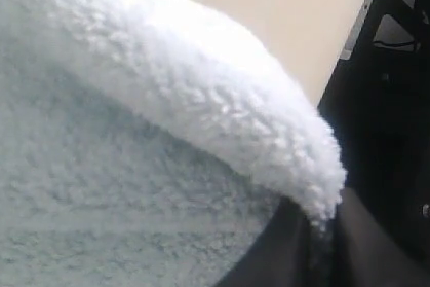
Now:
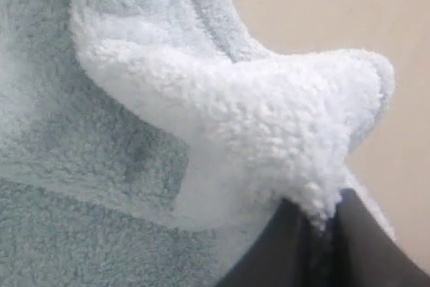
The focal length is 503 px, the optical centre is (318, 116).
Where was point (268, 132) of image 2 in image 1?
moved
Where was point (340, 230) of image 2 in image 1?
on the gripper
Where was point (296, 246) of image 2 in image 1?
on the gripper
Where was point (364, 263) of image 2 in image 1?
on the gripper
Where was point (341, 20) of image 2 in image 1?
out of view
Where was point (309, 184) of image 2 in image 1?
moved
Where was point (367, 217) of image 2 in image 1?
on the gripper
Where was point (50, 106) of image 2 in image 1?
out of view
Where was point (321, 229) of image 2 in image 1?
on the gripper
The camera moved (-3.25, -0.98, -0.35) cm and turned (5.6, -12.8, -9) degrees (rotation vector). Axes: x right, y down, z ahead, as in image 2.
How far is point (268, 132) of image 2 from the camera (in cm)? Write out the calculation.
Match in image 1: it moved, so can't triangulate
Depth by eye ≈ 11.7 cm
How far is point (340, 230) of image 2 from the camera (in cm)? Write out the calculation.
Match in image 1: it moves with the camera, so can't triangulate
Depth by eye ≈ 9.5 cm
